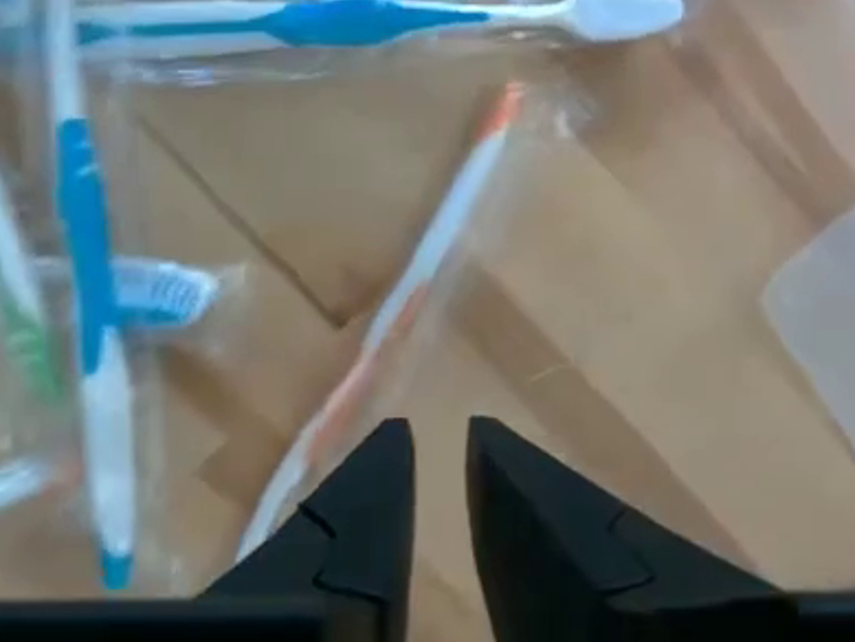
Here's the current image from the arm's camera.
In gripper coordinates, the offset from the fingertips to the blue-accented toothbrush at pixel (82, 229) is 8.4 cm to the left, 1.9 cm up and 7.3 cm forward.
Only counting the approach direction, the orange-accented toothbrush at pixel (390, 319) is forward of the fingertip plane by 8.8 cm.
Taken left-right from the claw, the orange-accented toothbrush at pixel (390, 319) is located 1.0 cm to the left.
